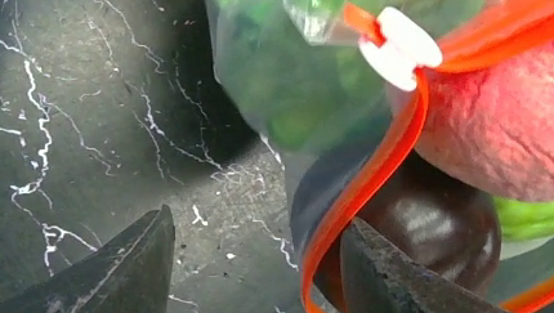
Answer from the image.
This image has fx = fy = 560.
Do you think point (84, 130) or point (436, 153) is closer to the camera?
(a) point (436, 153)
(b) point (84, 130)
-> (a) point (436, 153)
For the log: distance between point (366, 191) and point (177, 151)?
(a) 0.231 m
(b) 0.151 m
(c) 0.065 m
(d) 0.099 m
-> (a) 0.231 m
Depth of point (81, 298) from the viewer?
(a) 0.025 m
(b) 0.087 m
(c) 0.047 m
(d) 0.013 m
-> (b) 0.087 m
